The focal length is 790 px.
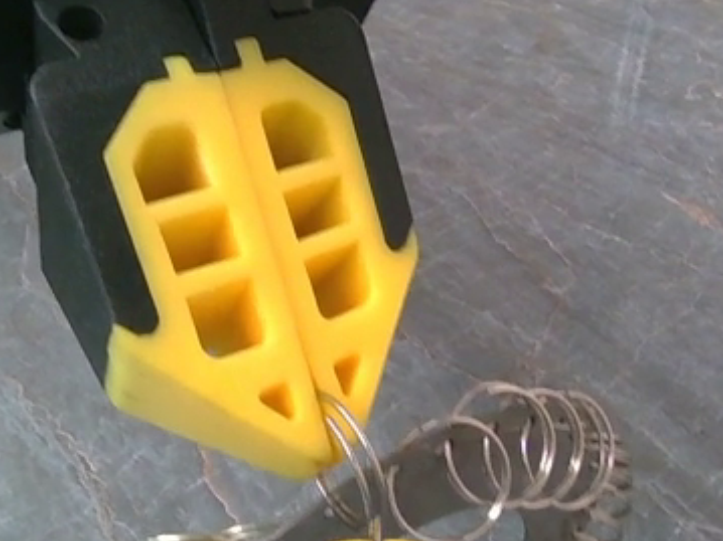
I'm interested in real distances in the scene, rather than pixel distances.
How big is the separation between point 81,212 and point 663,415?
277 mm

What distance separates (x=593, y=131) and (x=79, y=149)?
420 mm

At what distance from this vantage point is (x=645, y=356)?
1.132 ft

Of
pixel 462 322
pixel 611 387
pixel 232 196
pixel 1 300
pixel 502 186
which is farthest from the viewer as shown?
pixel 502 186

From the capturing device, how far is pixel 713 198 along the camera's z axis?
427 mm

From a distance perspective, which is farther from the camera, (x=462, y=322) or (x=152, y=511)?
(x=462, y=322)

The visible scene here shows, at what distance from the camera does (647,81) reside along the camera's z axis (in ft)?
1.71

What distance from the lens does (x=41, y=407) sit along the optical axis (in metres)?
0.34

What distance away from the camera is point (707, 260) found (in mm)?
389

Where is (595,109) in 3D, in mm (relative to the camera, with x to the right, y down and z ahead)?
(149, -103, 499)

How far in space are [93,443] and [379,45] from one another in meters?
0.37

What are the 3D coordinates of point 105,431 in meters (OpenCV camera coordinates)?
(-0.107, 0.068, 0.331)

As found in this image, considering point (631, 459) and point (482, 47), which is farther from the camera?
point (482, 47)

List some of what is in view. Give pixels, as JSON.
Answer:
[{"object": "keyring", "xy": [520, 459]}]

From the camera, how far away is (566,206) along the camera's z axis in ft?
1.40

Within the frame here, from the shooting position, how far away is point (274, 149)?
12.9cm

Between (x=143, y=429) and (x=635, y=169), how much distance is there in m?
0.30

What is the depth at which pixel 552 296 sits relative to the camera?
376 millimetres
